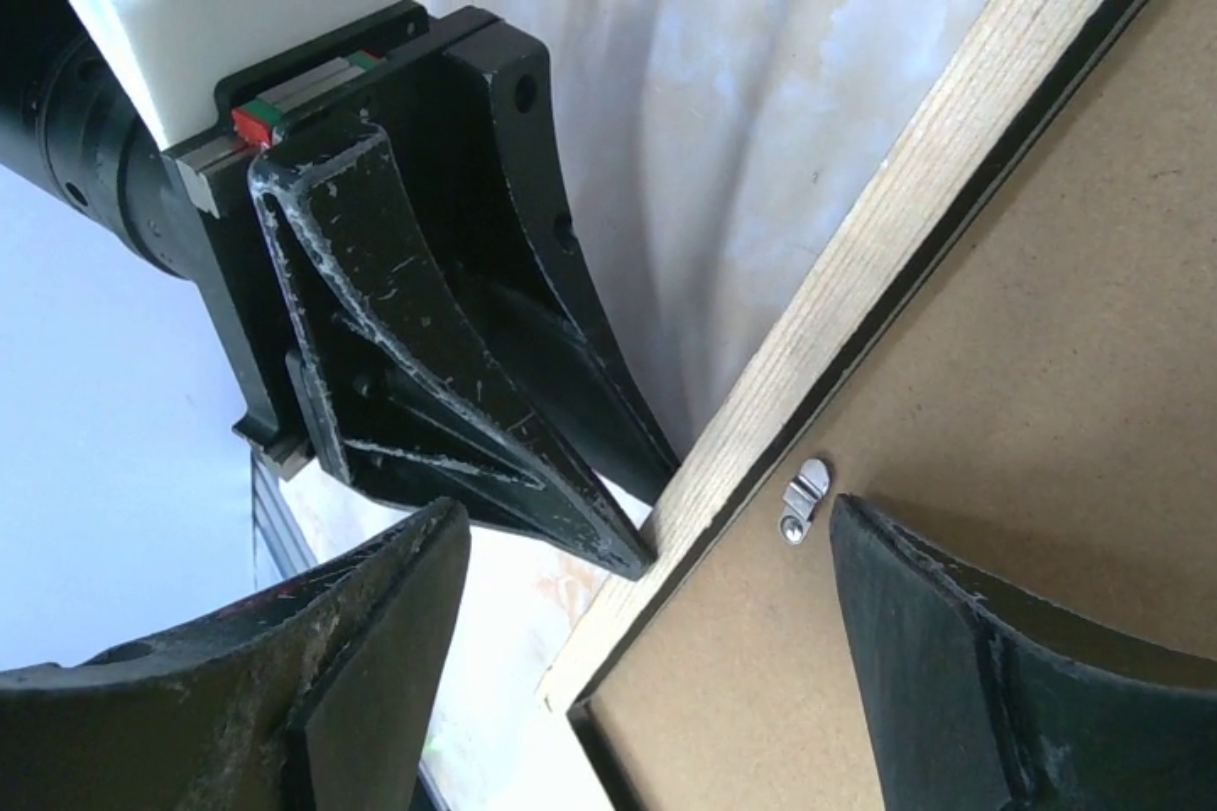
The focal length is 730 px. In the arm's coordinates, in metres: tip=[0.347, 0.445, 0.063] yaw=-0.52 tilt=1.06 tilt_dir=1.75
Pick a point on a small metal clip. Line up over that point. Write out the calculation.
Small metal clip: pixel (805, 490)
Going straight down, the gripper lands at: (739, 490)
Error right in the picture ≈ 0.016 m
Error up in the picture ≈ 0.002 m
Picture right, in the arm's axes = (cos(yaw), sin(yaw)) = (cos(-0.52), sin(-0.52)) = (0.868, -0.497)
Picture up, in the arm's axes = (-sin(yaw), cos(yaw)) = (0.497, 0.868)
Move = error right * picture right + error up * picture up = 0.016 * (0.868, -0.497) + 0.002 * (0.497, 0.868) = (0.015, -0.006) m
Goal = tip + move = (0.347, 0.445) + (0.015, -0.006) = (0.362, 0.439) m
Distance to move = sqrt(0.015^2 + (-0.006)^2) = 0.016 m
Lined up to begin with (within 0.02 m)? 0.016 < 0.02, so yes
